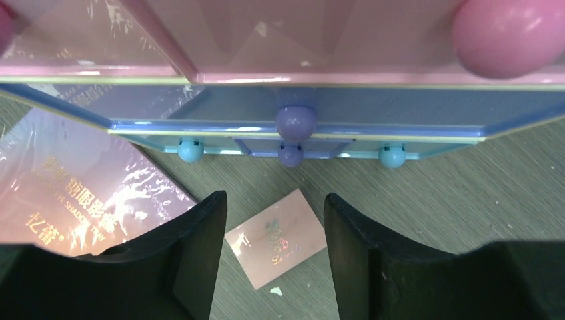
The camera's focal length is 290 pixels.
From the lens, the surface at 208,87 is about 10 cm away.
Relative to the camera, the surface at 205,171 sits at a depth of 25 cm.
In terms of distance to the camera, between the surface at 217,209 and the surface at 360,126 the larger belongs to the surface at 360,126.
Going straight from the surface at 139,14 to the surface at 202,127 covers 11 cm.
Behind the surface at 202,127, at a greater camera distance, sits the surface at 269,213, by 7 cm.
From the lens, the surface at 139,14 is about 6 cm away.
